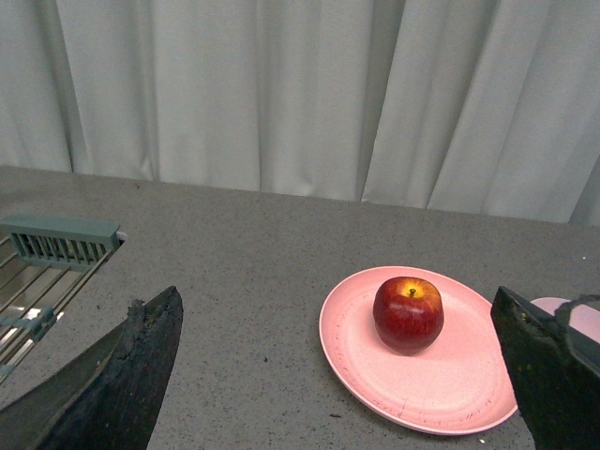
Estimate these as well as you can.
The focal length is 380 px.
Operator: Where is the apple located at (407, 305) left-right relative to the gripper fingers, and how far?
Robot: 10.4 cm right
Operator: what's the forward distance to the apple located at (407, 305) from the fingertips along the gripper's axis
Robot: 22.3 cm
Operator: up/down in my cam frame to face the apple located at (407, 305)
Robot: down
